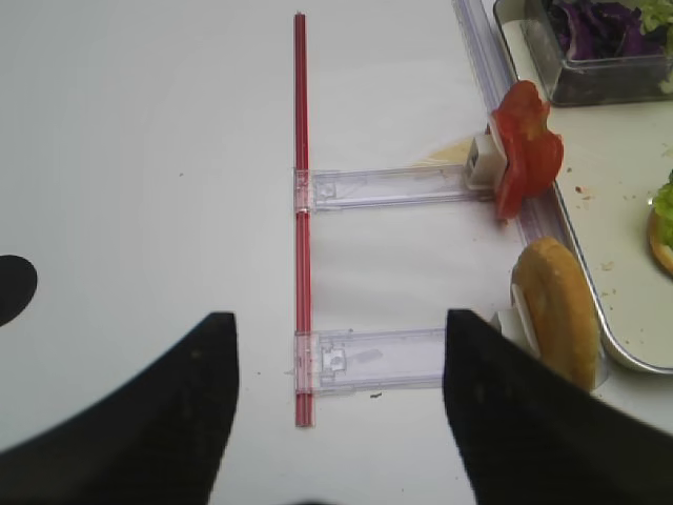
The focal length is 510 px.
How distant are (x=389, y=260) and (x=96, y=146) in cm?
26.3

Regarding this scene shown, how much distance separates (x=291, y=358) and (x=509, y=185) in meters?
0.18

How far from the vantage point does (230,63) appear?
1.570 feet

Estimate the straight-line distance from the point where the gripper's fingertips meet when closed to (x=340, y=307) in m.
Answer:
0.23

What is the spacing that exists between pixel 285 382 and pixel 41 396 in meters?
0.15

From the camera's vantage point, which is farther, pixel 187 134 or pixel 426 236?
pixel 187 134

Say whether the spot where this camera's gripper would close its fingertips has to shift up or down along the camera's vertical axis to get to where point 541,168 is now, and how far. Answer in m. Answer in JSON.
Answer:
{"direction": "up", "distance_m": 0.068}

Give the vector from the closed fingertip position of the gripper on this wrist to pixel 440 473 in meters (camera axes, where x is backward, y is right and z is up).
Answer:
(-0.169, 0.056, -0.109)

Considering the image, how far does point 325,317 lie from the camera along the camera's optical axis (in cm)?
34.5

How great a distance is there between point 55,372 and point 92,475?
31.9cm

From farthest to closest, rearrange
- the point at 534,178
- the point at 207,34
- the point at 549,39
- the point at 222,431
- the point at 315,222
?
the point at 207,34 > the point at 549,39 > the point at 315,222 > the point at 534,178 > the point at 222,431

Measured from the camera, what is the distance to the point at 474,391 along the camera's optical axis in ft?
0.33

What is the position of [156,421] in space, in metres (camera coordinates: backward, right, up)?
(-0.072, -0.025, -0.027)

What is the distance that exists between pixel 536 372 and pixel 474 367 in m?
0.01

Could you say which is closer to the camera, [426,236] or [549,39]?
[426,236]

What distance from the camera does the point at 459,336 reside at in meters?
0.11

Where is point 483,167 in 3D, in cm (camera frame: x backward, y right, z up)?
(-36.7, 10.4, 4.3)

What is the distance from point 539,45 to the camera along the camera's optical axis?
44.8cm

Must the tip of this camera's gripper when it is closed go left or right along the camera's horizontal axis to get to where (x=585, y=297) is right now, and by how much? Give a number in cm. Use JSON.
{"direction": "right", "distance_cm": 11.4}

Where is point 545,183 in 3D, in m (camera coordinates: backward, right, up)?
(-0.348, 0.139, 0.030)

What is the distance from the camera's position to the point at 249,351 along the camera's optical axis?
0.33 meters

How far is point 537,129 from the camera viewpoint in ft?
1.12

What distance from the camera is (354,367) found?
323 millimetres

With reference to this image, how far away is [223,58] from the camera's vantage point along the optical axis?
0.48 meters

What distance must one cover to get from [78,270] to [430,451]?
0.27 m

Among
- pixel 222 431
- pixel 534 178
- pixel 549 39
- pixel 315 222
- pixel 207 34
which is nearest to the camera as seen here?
pixel 222 431

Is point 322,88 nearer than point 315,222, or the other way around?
point 315,222
